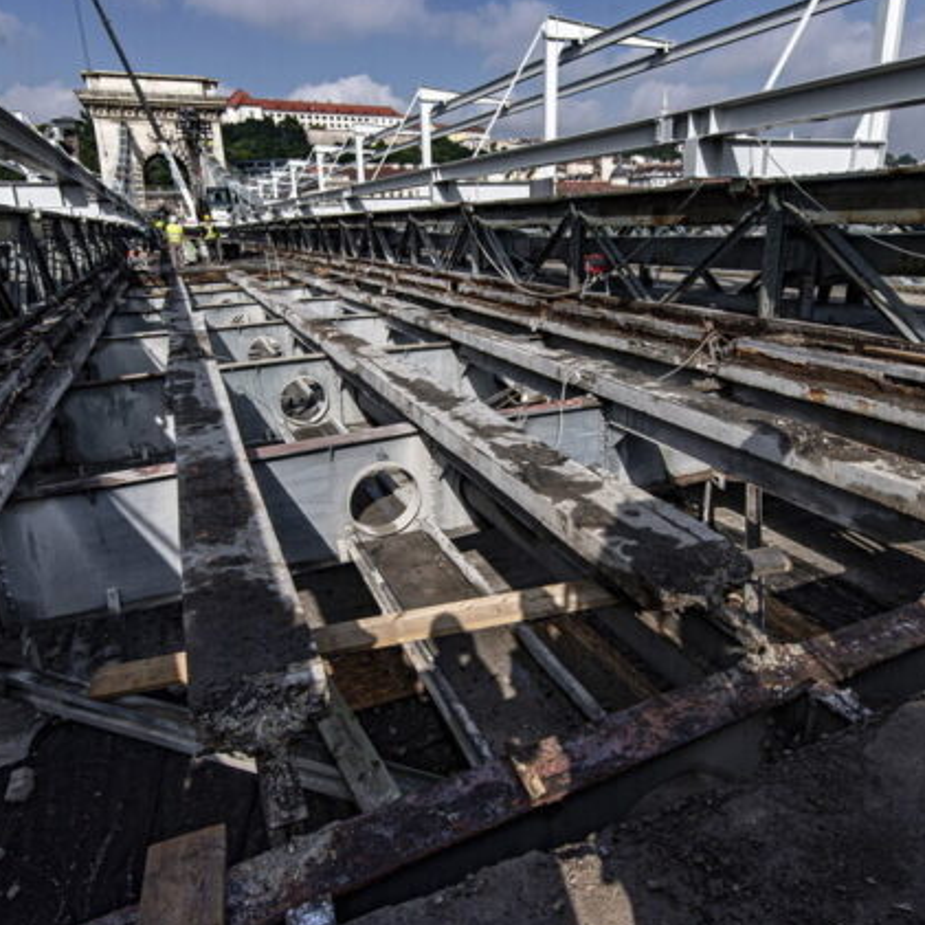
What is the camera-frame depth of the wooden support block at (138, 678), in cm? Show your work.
Edges: (88, 684), (188, 668)
True size across the view ≈ 40.1 cm
Apparent size = sqrt((188 - 88)^2 + (684 - 668)^2) = 101 px
Focal length ≈ 670 px
Distance = focal length * true size / apparent size = 670 * 40.1 / 101 = 266.0 cm
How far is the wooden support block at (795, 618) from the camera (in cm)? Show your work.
Edges: (765, 598), (823, 634)
True size across the view ≈ 41.2 cm
Apparent size = sqrt((823 - 765)^2 + (634 - 598)^2) = 68 px
Distance = focal length * true size / apparent size = 670 * 41.2 / 68 = 405.9 cm
